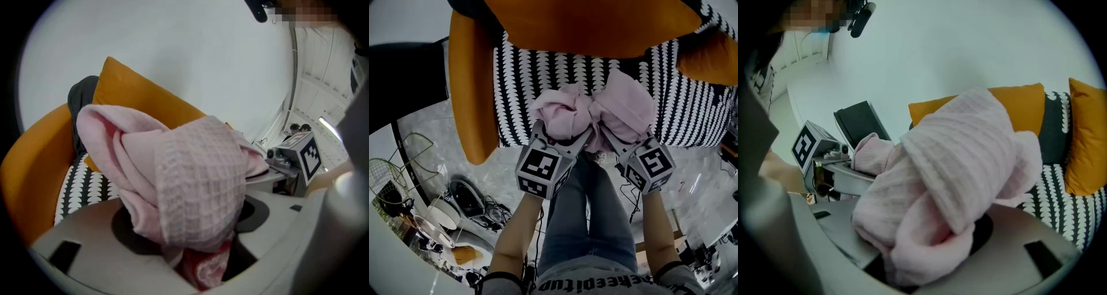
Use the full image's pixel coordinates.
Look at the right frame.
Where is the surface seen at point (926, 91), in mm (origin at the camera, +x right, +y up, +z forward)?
(20, 308, 440)

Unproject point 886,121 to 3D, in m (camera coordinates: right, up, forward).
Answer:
(-0.367, 0.254, 0.826)

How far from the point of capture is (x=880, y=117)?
85.1cm

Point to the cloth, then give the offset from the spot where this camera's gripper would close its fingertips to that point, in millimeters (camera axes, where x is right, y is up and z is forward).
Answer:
(957, 173), offset (34, 32, -44)

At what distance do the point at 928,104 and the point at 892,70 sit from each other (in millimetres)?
429

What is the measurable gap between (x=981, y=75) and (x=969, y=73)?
0.158ft

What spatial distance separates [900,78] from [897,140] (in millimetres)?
560

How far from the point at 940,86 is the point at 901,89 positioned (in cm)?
28.7

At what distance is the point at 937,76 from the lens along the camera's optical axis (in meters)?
0.358

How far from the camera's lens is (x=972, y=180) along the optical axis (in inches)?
2.95

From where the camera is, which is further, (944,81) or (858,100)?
(858,100)

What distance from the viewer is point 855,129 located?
0.740m

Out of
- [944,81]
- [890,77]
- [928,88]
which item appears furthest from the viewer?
[890,77]

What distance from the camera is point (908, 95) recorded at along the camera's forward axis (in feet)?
1.714

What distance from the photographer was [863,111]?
80.2cm

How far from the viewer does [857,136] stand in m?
0.749

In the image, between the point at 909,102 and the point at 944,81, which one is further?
the point at 909,102

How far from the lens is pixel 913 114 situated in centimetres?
38.9
